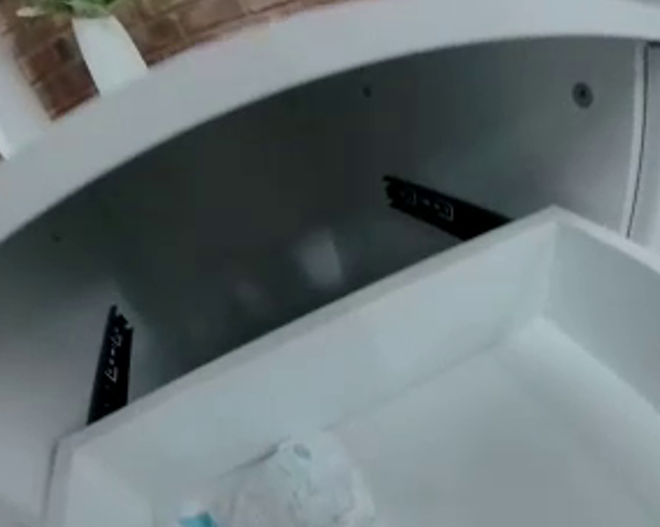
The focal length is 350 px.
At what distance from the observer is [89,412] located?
8.44 inches

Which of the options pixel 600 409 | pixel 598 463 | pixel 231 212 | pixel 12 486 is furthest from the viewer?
pixel 231 212

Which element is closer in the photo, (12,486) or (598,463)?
(12,486)

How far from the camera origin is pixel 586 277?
205 millimetres

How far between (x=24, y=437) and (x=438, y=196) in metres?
0.41

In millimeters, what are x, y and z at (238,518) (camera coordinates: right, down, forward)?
(-49, 138, 154)

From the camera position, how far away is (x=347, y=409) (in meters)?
0.20

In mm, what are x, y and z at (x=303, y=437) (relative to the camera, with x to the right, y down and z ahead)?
(-14, 101, 189)

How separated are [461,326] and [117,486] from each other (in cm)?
23.2

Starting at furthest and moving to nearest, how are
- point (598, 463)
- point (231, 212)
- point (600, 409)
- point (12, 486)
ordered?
point (231, 212) > point (600, 409) > point (598, 463) > point (12, 486)

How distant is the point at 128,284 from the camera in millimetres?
429

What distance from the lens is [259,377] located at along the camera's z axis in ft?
0.55

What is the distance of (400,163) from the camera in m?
0.42

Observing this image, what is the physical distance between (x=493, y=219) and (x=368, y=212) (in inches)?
8.26

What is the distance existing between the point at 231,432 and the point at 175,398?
0.127 feet

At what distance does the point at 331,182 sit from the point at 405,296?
32.9 centimetres

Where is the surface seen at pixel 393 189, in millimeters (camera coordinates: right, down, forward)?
(76, -90, 448)

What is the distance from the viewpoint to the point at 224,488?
0.17m

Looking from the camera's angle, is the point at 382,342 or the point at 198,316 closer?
the point at 382,342

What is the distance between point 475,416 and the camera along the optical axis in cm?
19.5

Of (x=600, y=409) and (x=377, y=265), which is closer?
(x=600, y=409)

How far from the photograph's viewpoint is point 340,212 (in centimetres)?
50.9

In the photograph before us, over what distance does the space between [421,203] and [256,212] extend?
8.26 inches
